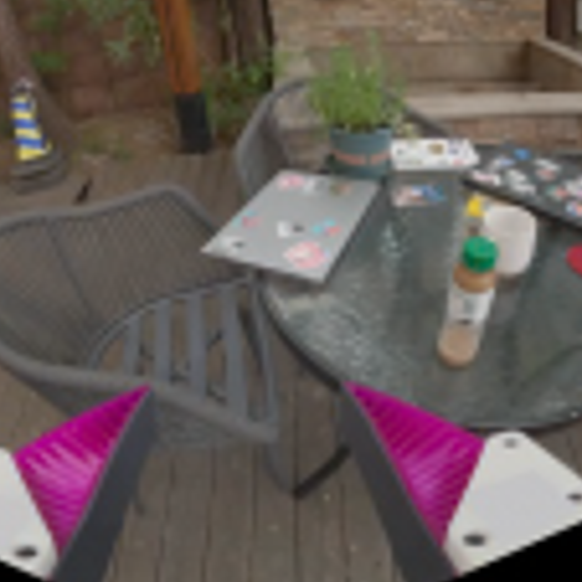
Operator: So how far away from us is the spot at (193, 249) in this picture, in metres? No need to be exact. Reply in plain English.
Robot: The estimated depth of the spot at (193, 249) from the camera is 1.11 metres.
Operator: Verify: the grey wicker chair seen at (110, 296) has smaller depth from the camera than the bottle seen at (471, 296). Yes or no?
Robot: no
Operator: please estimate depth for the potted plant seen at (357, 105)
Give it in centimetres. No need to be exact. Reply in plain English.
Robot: The camera sees the potted plant seen at (357, 105) at a depth of 83 centimetres.
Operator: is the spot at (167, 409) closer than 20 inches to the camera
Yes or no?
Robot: no
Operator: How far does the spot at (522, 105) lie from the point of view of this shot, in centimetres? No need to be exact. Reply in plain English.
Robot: The range from the camera to the spot at (522, 105) is 196 centimetres.
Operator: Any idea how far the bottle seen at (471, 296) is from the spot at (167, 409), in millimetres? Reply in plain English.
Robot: The Euclidean distance from the bottle seen at (471, 296) to the spot at (167, 409) measures 498 millimetres.
